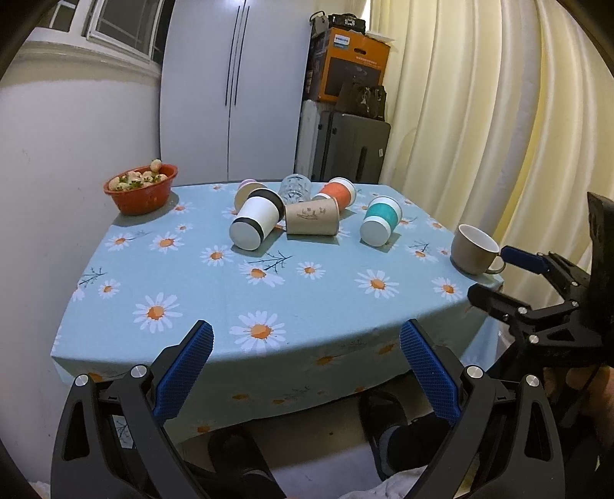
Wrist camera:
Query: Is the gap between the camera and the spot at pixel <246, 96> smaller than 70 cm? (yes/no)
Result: no
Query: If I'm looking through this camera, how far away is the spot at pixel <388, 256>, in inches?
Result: about 15.9 in
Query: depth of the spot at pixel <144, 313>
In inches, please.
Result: about 9.2 in
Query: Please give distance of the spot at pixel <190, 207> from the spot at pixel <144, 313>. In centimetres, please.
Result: about 29.6 cm
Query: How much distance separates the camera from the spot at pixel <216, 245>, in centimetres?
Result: about 36.8 cm
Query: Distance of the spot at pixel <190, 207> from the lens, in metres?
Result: about 0.465 m
